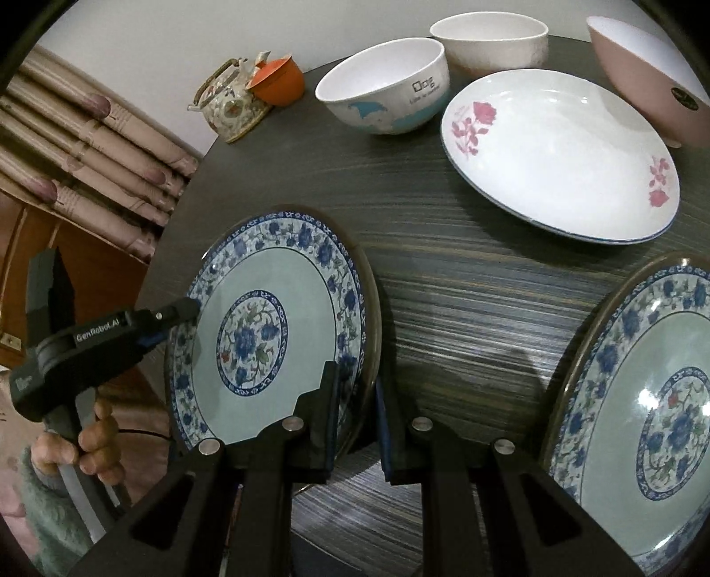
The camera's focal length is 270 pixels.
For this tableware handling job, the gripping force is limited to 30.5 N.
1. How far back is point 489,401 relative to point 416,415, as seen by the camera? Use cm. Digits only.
3.3
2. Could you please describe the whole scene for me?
A dark, wood-grained table holds patterned plates, bowls, a floral teapot and a small orange vessel. A black gripper reaches in from the bottom of the view, while a hand on the left holds another gripper at the edge of a blue-and-white plate. Striped, pinkish curtains hang in the background on the left.
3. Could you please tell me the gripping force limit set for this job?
The gripping force limit is 30.5 N.
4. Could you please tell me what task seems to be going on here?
A plate with a blue floral border is being handled with two grippers.
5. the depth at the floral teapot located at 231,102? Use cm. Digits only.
32.4
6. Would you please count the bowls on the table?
There are three bowls on the table.
